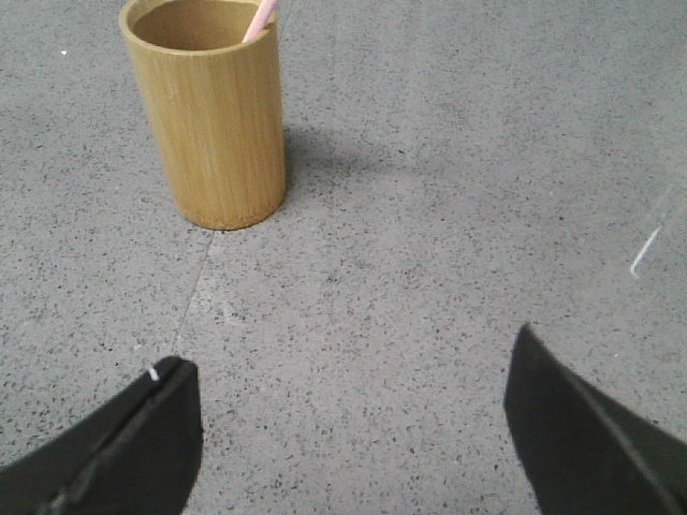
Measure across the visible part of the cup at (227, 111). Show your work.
Real span ≈ 7.6 cm
Endpoints: (148, 116), (281, 108)
Span in the image = √((281 − 148)² + (116 − 108)²) = 133 px
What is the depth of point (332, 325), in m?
0.315
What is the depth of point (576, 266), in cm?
34.6
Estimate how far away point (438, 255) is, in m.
0.350
